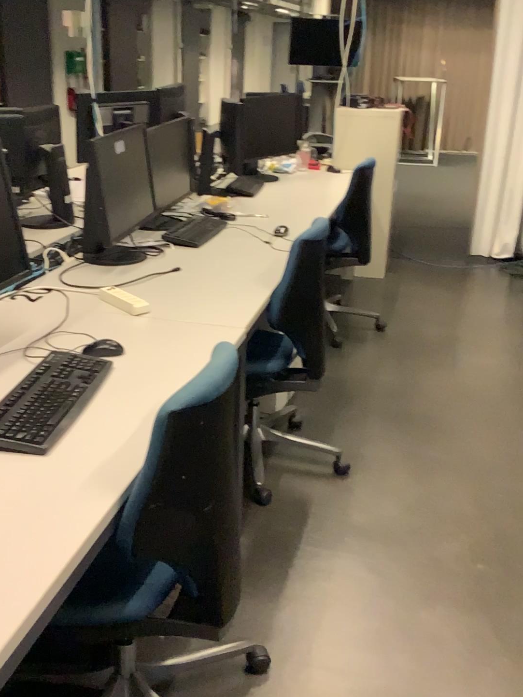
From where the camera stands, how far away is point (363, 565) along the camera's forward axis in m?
2.39

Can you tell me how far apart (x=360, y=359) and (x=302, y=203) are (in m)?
0.84

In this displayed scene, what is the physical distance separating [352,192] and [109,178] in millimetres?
1726

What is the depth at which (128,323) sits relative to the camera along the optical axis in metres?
2.22

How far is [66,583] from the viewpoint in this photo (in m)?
1.21

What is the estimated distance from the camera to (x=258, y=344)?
261 centimetres

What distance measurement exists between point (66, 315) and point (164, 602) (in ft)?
3.16

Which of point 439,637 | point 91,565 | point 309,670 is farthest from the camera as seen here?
point 439,637

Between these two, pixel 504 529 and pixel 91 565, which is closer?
pixel 91 565

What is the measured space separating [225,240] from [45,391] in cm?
158

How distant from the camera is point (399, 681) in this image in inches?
76.9

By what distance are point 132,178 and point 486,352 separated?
2.13m

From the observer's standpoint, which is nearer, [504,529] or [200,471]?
[200,471]

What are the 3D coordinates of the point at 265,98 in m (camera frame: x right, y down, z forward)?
(0.03, -1.52, 4.64)

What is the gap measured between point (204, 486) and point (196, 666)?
2.31ft

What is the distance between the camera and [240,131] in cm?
439

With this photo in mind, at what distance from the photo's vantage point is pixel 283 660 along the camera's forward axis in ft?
6.58

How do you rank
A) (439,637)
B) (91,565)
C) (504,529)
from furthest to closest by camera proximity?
(504,529)
(439,637)
(91,565)

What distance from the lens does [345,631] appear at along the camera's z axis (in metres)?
2.11

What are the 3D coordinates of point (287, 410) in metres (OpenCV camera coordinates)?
(0.11, 0.25, 3.18)

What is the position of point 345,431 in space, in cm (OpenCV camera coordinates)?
(35, 34, 320)

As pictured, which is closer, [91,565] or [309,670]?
[91,565]

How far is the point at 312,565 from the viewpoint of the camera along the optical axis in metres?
2.37
